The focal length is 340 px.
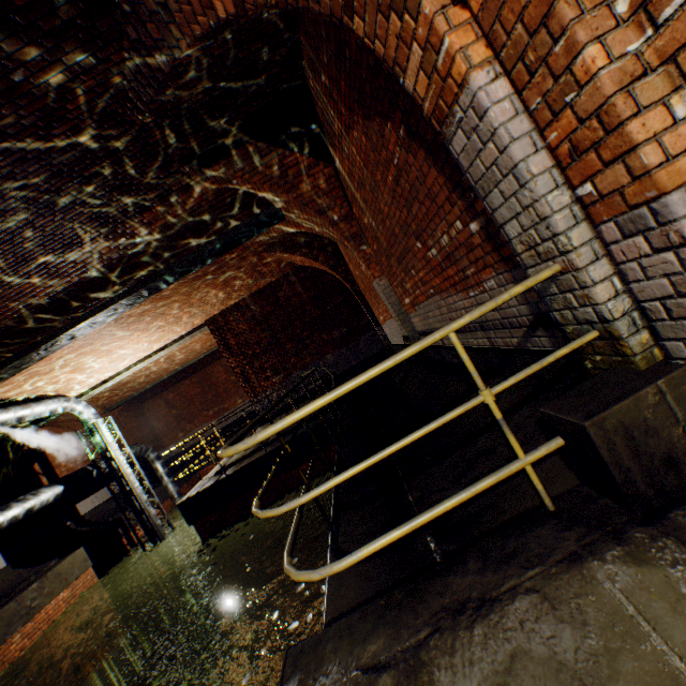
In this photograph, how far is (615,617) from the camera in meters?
1.20

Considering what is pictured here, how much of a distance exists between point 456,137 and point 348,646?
2593 mm

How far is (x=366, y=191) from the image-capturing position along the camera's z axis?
4.73 meters

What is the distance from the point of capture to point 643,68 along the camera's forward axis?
1137mm

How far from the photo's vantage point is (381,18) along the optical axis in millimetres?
1811

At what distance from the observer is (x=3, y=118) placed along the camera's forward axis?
296 centimetres

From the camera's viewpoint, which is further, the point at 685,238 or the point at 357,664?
the point at 357,664

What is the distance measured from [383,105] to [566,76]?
6.65 ft

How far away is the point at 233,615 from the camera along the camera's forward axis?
12445mm

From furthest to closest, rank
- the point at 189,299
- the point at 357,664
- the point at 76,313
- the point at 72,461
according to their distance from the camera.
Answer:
the point at 72,461
the point at 189,299
the point at 76,313
the point at 357,664

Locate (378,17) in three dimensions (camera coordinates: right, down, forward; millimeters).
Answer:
(190, -1726, 1819)

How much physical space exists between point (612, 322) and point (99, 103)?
15.1ft

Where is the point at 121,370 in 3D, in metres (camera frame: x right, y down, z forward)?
(-7.44, 0.92, 11.53)

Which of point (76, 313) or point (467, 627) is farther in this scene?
point (76, 313)

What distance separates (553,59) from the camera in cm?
126

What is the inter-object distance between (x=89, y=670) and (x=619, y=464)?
47.3 ft

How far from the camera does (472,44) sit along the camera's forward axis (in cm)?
152

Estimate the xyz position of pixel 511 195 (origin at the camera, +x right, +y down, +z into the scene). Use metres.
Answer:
(0.84, -0.74, 1.71)

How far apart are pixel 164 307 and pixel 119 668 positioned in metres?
10.9

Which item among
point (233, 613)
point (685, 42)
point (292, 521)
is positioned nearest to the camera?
point (685, 42)

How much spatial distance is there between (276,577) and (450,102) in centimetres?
1080

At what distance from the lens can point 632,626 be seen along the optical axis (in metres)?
1.17

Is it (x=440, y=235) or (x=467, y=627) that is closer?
(x=467, y=627)
